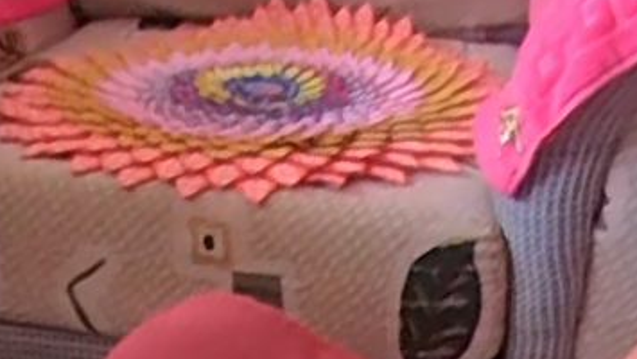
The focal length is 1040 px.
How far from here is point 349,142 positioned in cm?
80.4

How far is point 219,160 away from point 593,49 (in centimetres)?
28.2

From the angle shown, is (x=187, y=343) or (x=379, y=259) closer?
(x=187, y=343)

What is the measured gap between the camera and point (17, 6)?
1108 millimetres

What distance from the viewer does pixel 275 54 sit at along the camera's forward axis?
1.030 metres

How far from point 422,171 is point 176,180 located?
0.597 ft

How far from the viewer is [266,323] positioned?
453mm

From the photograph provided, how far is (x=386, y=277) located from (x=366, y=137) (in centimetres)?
15.0

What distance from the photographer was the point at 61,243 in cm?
75.4

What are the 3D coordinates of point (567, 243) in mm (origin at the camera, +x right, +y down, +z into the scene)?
(166, 43, 694)

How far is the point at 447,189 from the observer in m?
0.753

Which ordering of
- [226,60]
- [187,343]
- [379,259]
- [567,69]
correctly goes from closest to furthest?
1. [187,343]
2. [567,69]
3. [379,259]
4. [226,60]

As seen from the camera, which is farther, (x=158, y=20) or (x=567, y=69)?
(x=158, y=20)

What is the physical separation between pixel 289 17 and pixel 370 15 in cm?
8.6

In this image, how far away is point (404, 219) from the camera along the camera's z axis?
0.714 meters

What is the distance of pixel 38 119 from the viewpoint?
846mm

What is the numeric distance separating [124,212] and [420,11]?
47.8 cm

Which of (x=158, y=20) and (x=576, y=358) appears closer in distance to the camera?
(x=576, y=358)

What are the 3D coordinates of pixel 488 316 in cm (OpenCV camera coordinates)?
(11.9, 9.6, 72.0)

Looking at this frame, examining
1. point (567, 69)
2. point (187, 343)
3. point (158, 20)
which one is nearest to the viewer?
point (187, 343)

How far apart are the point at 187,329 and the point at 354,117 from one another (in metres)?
0.447

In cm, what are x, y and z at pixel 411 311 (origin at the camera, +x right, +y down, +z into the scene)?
(6.4, 9.1, 71.4)

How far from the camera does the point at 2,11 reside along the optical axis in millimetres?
1082
